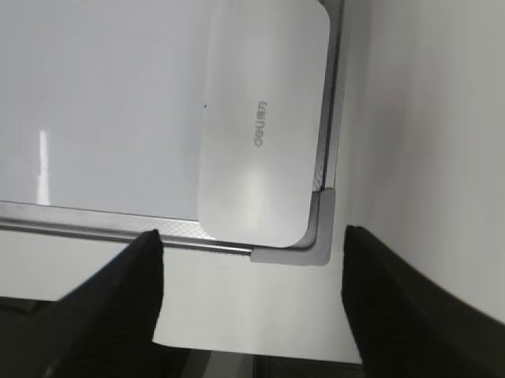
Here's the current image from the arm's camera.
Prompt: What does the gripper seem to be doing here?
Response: It seems to be reaching toward the pale rounded rectangular object, perhaps to pick it up or move it, though it isn't holding it yet.

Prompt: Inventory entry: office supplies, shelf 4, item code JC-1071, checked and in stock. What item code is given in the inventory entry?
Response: JC-1071

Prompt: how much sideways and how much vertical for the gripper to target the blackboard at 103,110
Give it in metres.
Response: Left 0.088 m, then up 0.010 m

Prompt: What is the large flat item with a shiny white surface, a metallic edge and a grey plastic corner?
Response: It looks like a whiteboard with a metal frame.

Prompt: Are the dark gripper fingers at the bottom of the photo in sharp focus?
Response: No, the dark gripper fingers look blurry.

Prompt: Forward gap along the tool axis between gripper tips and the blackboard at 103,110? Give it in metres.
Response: About 0.139 m

